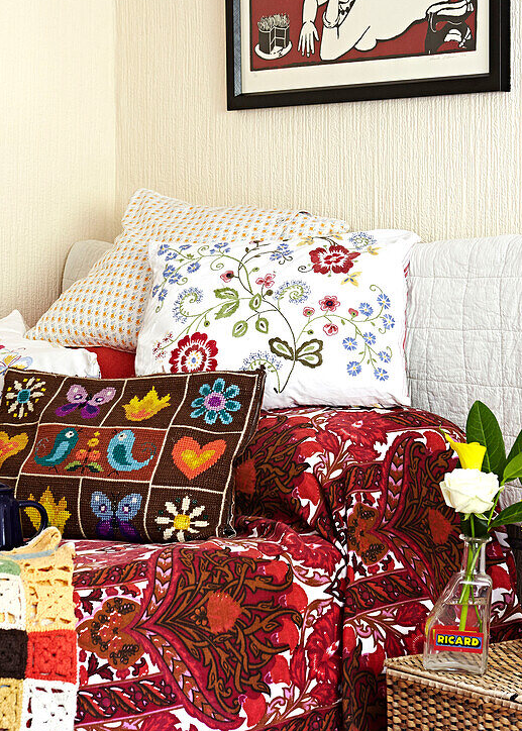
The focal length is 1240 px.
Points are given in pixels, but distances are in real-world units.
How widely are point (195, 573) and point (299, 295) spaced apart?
0.71m

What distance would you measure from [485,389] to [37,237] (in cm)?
153

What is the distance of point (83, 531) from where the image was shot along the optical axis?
2.14m

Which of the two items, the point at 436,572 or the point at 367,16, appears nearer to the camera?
the point at 436,572

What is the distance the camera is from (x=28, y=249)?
3424 mm

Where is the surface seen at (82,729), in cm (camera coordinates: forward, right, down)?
(174, -25, 51)

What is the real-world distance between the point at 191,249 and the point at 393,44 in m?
0.65

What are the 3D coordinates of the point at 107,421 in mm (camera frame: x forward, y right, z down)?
(2234, -278, 101)

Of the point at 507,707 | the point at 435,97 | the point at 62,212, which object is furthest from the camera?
the point at 62,212

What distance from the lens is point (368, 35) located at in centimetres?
278

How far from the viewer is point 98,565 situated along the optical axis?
189 cm

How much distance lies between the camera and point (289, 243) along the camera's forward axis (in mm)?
2541

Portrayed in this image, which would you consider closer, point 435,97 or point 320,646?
point 320,646

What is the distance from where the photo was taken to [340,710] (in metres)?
2.05

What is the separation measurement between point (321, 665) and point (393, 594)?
0.19 m

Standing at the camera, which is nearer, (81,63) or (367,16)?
(367,16)

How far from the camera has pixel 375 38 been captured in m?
2.76

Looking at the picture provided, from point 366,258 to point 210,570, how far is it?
2.67 feet

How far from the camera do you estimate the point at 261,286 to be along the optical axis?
2.46 metres

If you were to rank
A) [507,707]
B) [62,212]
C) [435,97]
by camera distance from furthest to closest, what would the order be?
[62,212] → [435,97] → [507,707]

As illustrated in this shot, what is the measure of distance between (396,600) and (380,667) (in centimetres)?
12

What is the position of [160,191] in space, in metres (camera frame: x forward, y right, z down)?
(3.41, -0.28, -0.48)

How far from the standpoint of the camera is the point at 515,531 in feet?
7.87
